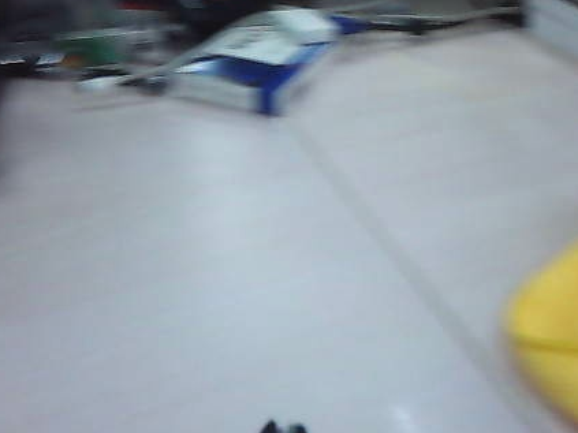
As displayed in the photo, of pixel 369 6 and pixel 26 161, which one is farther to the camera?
pixel 369 6

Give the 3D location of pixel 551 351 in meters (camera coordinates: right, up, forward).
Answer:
(0.116, -0.060, 0.269)

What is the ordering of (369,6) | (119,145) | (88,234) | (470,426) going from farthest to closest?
(369,6) > (119,145) > (88,234) > (470,426)

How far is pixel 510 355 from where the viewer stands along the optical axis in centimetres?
29.4

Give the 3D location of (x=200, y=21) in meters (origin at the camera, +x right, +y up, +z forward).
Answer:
(-0.084, 0.187, 0.594)

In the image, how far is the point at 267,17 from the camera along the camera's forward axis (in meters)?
0.62

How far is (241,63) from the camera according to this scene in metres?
0.54

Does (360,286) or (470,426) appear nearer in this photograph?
(470,426)

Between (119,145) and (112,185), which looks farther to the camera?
(119,145)

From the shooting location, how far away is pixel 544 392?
27.5 cm

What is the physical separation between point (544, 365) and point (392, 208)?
0.15 m

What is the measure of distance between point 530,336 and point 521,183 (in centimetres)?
16.5

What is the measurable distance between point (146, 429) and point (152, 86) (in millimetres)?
338

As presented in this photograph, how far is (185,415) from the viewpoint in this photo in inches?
10.85

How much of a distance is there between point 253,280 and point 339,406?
0.09 metres

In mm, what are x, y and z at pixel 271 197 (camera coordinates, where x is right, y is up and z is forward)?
(-12, 13, 409)

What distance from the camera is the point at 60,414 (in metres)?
0.28

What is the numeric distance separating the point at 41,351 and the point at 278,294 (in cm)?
11.5

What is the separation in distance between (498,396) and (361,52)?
42.4 cm

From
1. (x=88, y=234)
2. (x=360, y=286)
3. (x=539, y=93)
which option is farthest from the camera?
(x=539, y=93)

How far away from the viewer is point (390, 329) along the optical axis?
0.31 m

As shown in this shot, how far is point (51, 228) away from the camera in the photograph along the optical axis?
15.25 inches

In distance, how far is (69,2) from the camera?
1.833 ft
